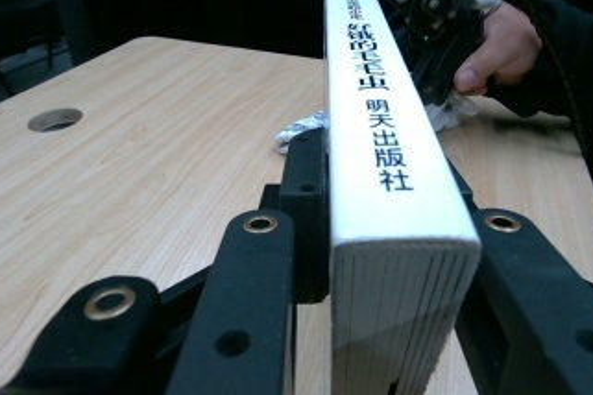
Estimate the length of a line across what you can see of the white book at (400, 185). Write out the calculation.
Physical size ≈ 2.1 cm
Opposite edges: (332, 187), (456, 184)
Size in the image = √((456 - 332)² + (187 - 184)²) = 124 px
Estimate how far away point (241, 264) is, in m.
0.064
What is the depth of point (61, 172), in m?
0.340
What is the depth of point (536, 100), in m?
0.383
